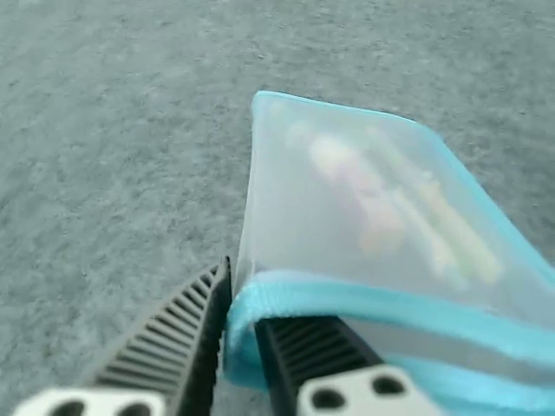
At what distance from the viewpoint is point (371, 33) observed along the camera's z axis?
1.050ft

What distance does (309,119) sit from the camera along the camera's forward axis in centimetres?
24.1

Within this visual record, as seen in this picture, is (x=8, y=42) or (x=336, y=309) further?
(x=8, y=42)

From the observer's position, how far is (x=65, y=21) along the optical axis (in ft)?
1.022

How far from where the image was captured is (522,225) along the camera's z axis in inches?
8.69

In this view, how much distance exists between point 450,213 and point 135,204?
0.173 m

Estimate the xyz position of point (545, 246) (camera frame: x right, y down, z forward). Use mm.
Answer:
(146, 20, 214)

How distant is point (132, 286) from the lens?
0.658ft

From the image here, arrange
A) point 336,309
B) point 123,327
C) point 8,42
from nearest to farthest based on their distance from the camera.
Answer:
point 336,309 < point 123,327 < point 8,42

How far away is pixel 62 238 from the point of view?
0.214 metres

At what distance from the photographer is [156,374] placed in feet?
0.269

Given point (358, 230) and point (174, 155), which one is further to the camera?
point (174, 155)

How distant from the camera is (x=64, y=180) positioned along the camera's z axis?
0.764 ft

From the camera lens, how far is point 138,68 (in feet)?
0.933

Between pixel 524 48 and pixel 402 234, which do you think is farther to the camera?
pixel 524 48

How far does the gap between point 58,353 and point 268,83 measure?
21.1cm

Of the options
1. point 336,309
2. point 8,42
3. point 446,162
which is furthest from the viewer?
point 8,42

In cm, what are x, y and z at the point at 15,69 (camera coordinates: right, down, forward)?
(-18.8, -10.1, 28.1)

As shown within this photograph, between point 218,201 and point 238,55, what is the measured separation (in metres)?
0.132

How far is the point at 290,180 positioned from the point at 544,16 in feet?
0.986

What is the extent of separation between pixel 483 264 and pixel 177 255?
154 millimetres

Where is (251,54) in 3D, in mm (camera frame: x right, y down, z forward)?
(-20, -119, 299)

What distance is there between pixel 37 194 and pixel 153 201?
0.067 metres
